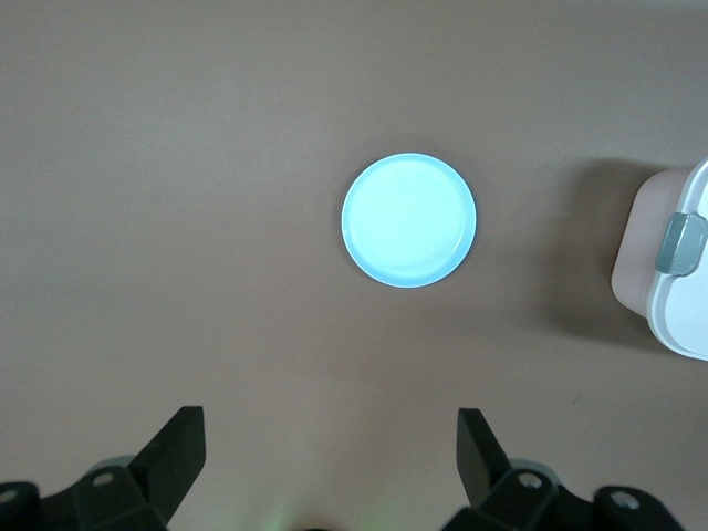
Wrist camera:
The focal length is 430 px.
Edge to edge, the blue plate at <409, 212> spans 18.6 centimetres.
